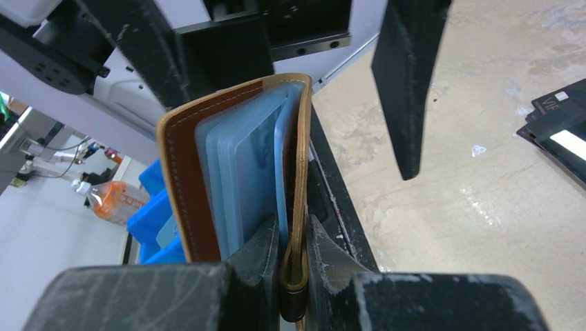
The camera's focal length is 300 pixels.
**Question:** What's the distance from my viewpoint to pixel x=541, y=221?
(1) 0.14 meters (2) 0.64 meters (3) 0.30 meters
**Answer:** (3)

**Question:** Does pixel x=401, y=43 appear deeper in the image than pixel x=99, y=257?
(1) Yes (2) No
**Answer:** (2)

**Question:** State how much farther from the camera pixel x=114, y=203 is than pixel x=48, y=96.
(1) 0.24 meters (2) 1.08 meters (3) 0.51 meters (4) 0.11 meters
**Answer:** (4)

**Question:** From the camera's point of view, which is nearer: pixel x=72, y=138 or pixel x=451, y=161?
(1) pixel x=72, y=138 (2) pixel x=451, y=161
**Answer:** (2)

**Question:** How far is pixel x=48, y=96 from pixel x=99, y=257?
(1) 2.15 meters (2) 0.93 meters (3) 1.42 meters
**Answer:** (1)

